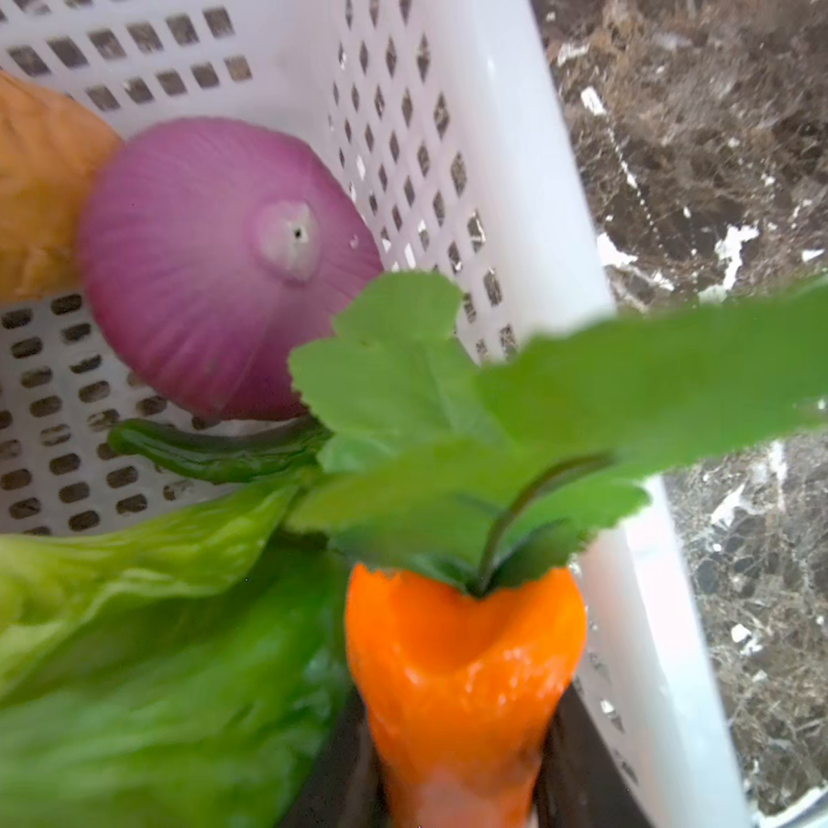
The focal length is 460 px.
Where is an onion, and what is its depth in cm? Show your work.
Pixel: (226, 248)
Edge pixels: (149, 384), (288, 135)
Apparent size = √((288 − 149)² + (384 − 135)²) = 285 px
True size ≈ 6.5 cm
Depth = focal length × true size ÷ apparent size = 460 × 6.5 ÷ 285 = 10.5 cm
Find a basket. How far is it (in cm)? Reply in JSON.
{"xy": [415, 90], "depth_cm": 9.6}
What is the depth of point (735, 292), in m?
0.20
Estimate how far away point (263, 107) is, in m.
0.16
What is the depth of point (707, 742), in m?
0.09
